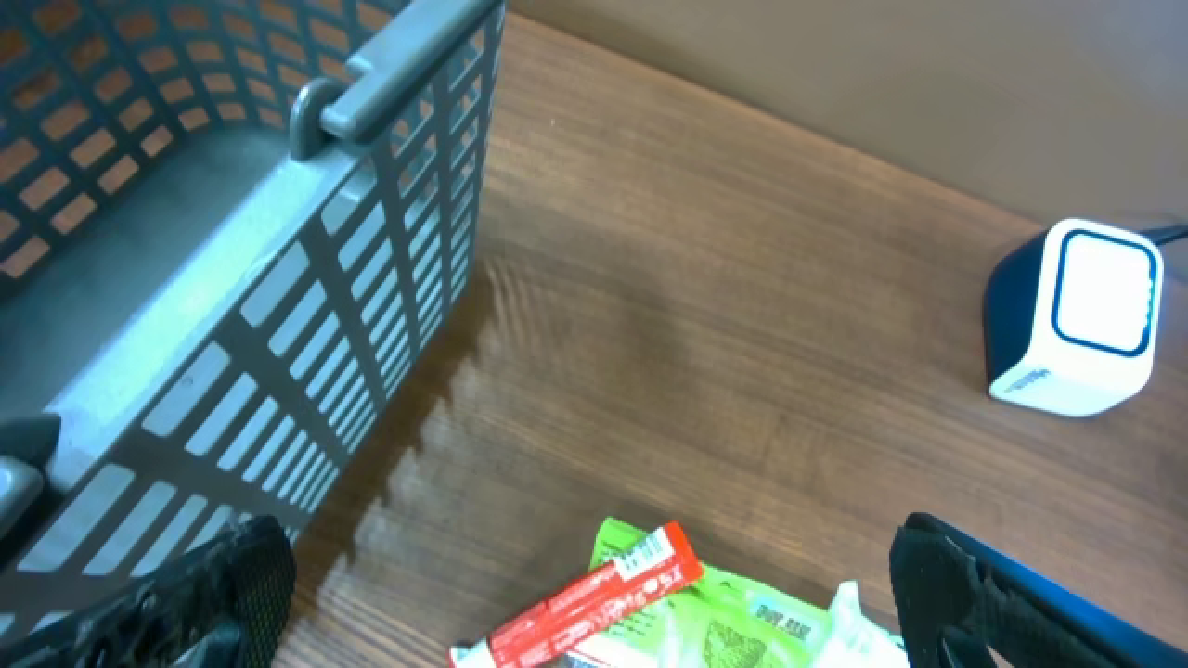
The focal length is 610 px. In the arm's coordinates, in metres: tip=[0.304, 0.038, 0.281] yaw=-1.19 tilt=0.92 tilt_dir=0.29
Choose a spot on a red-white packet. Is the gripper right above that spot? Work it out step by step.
Red-white packet: pixel (654, 572)
Where the gripper would land: (530, 608)
Offset right in the image ≈ 0.067 m
Offset up in the image ≈ 0.019 m
Image right, in the arm's axes = (cos(yaw), sin(yaw)) = (cos(-1.19), sin(-1.19)) = (0.372, -0.928)
Image up, in the arm's axes = (-sin(yaw), cos(yaw)) = (0.928, 0.372)
Move = offset right × image right + offset up × image up = 0.067 × (0.372, -0.928) + 0.019 × (0.928, 0.372) = (0.043, -0.055) m
Goal = tip + move = (0.304, 0.038) + (0.043, -0.055) = (0.347, -0.017) m
Distance to move = √(0.043² + (-0.055)²) = 0.070 m
Lined up (within 0.02 m)? 0.070 ≥ 0.02, so no
